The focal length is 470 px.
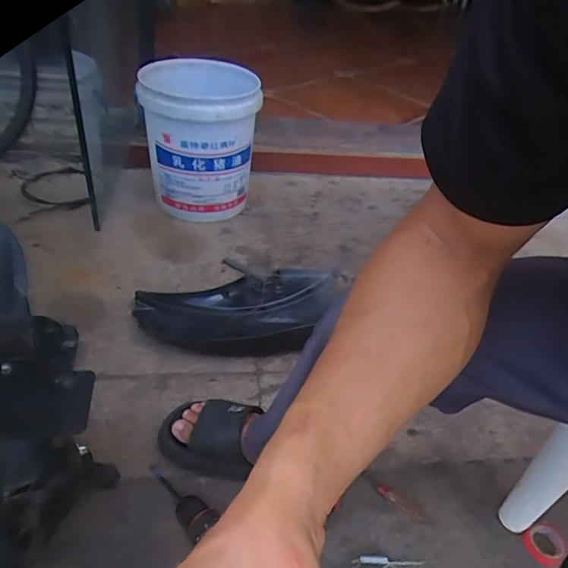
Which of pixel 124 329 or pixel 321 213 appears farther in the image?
pixel 321 213

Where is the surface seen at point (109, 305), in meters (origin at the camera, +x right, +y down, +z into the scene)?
(-0.352, 0.044, 0.949)

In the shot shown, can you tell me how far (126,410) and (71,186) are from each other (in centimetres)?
70.5

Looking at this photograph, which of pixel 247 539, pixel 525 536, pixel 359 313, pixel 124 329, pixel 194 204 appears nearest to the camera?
pixel 247 539

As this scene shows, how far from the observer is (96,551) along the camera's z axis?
0.613 metres

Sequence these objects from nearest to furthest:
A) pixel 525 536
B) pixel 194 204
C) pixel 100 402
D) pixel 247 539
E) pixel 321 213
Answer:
pixel 247 539 < pixel 525 536 < pixel 100 402 < pixel 194 204 < pixel 321 213

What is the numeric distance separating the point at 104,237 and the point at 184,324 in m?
0.308

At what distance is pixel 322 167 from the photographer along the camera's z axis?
1420 millimetres

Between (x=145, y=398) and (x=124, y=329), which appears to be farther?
(x=124, y=329)

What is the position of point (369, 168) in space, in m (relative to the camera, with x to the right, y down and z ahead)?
(0.264, -0.358, 1.453)

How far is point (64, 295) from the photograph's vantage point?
937 mm

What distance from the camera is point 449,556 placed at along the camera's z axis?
25.89 inches

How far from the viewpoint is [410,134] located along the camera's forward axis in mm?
1500

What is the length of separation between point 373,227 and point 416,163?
13.61 inches

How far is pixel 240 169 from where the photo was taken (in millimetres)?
1158

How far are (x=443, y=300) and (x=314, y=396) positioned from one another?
0.107 meters

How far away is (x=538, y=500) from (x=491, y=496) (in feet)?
0.315

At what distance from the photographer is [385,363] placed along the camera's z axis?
0.921 ft

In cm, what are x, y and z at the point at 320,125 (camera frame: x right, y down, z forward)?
(11.2, -48.3, 143.4)

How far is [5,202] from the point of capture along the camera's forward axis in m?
1.116

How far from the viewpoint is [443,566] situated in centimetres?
64.8

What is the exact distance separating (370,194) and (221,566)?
129.0cm

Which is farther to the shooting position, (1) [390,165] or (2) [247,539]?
(1) [390,165]
